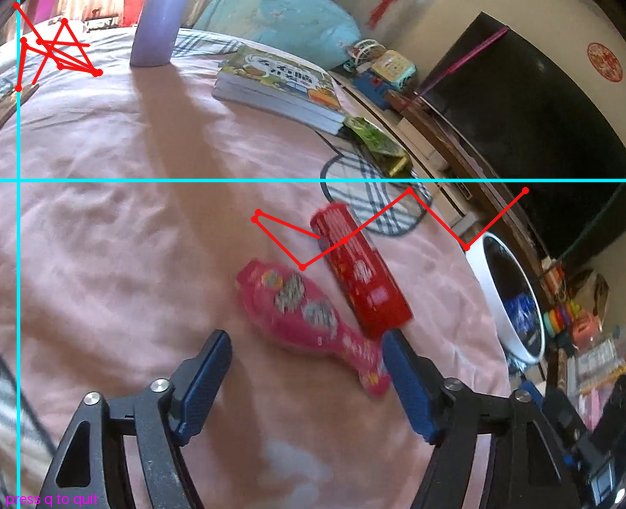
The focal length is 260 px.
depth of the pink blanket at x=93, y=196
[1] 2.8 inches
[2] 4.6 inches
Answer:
2
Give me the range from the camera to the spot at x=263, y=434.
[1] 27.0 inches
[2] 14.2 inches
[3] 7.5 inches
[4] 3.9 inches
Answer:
4
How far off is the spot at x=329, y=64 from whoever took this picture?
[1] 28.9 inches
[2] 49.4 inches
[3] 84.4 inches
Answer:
2
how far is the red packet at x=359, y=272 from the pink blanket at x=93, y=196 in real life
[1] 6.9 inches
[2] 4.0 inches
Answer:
1
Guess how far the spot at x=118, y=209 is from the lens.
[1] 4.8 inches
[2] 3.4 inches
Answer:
1
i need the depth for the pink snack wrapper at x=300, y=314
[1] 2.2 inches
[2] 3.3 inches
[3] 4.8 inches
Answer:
3
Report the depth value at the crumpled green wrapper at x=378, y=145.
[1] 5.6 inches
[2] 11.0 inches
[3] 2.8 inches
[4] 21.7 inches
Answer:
2
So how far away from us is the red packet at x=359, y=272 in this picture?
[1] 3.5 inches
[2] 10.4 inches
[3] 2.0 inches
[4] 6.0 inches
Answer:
4
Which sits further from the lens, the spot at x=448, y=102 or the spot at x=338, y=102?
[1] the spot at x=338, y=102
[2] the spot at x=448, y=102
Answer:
2
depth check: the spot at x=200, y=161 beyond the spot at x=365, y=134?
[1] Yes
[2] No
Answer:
2
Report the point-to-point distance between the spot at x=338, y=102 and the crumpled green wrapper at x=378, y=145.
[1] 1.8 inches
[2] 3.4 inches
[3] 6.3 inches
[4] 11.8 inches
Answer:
2
